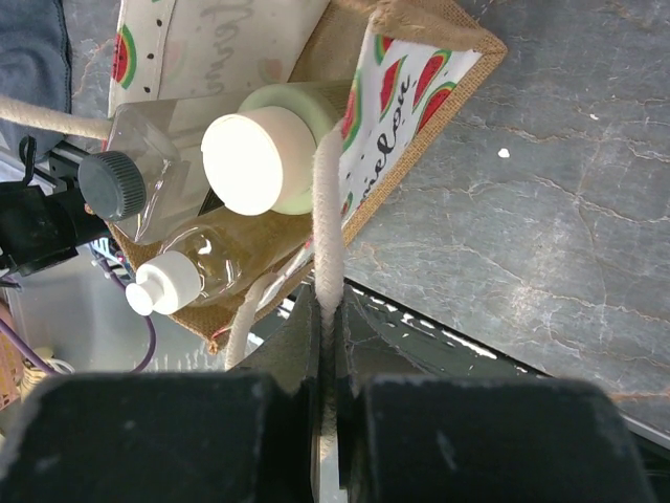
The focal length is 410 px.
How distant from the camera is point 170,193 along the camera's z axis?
0.22 metres

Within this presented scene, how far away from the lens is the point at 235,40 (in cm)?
26.4

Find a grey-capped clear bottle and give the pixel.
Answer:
(115,183)

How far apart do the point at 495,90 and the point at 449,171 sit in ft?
0.20

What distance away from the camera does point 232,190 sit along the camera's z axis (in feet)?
0.64

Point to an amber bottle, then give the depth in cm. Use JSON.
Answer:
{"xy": [225, 252], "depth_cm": 22.3}

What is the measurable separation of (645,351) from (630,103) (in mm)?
171

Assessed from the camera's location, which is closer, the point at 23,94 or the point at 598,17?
the point at 598,17

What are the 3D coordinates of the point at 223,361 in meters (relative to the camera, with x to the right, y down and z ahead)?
(-0.138, 0.134, 0.506)

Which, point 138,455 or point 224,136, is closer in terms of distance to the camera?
point 138,455

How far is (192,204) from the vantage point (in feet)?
0.79

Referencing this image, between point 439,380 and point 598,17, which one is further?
point 598,17

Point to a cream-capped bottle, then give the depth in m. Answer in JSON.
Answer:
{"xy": [258, 157], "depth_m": 0.182}

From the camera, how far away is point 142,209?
216 mm

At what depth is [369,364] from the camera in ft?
0.26

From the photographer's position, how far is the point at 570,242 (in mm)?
282

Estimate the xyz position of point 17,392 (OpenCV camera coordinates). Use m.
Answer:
(-0.565, 0.248, 0.719)

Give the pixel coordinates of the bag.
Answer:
(419,94)

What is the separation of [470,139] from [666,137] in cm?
11.1

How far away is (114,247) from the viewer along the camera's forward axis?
0.52 m

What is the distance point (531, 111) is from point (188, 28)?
21.7cm
